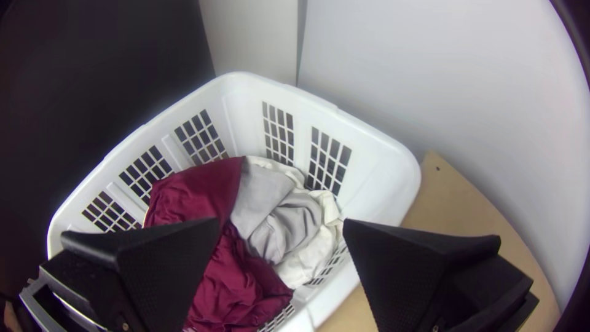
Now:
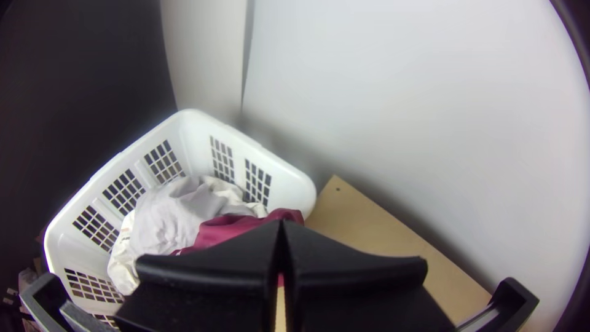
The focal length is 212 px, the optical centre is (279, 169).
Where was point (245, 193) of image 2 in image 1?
[307, 179]
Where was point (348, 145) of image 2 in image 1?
[435, 117]
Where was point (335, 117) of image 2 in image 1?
[419, 80]
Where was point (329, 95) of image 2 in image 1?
[410, 52]
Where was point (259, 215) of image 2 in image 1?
[327, 207]
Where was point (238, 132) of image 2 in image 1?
[302, 91]
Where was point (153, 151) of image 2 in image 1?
[187, 124]
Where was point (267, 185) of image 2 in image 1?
[343, 164]
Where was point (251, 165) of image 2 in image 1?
[320, 137]
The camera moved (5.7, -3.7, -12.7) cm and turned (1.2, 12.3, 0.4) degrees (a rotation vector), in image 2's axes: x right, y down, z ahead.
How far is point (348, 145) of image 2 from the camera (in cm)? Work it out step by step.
Match in image 1: (435, 117)
Lens distortion: too large to triangulate
Depth by eye ~ 52.0 cm
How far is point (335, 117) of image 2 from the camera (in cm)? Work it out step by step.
Match in image 1: (419, 80)
Lens distortion: too large to triangulate
Depth by eye ~ 49.8 cm
